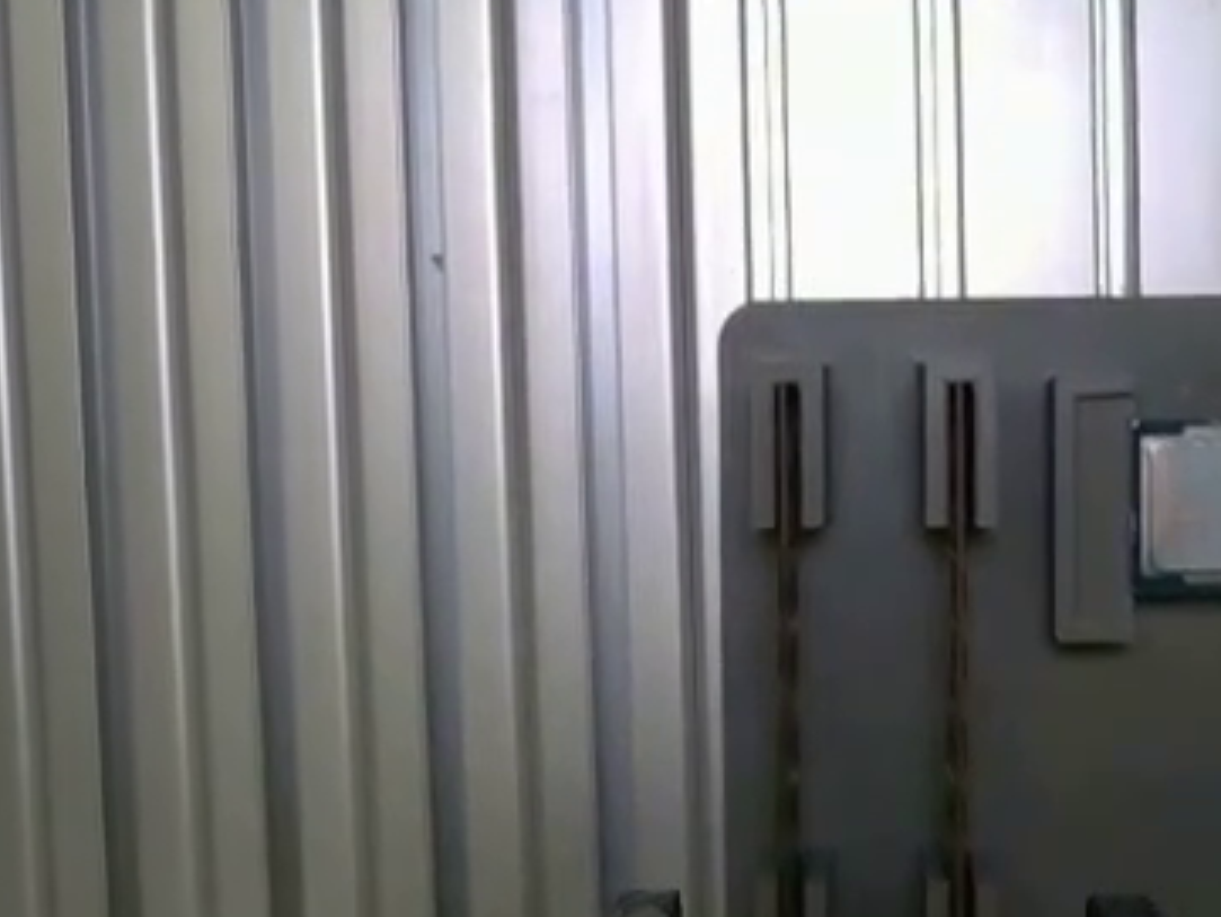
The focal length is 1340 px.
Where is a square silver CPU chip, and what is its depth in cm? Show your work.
Position in the image: (1219, 499)
Opposite edges: (1216, 426), (1220, 595)
Span in the image = √((1220 − 1216)² + (595 − 426)²) = 169 px
Real span ≈ 3.6 cm
Depth = focal length × real span / span in the image = 1340 × 3.6 / 169 = 28.5 cm
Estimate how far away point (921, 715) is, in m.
0.298
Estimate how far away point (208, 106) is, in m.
0.307
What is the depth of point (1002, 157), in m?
0.298
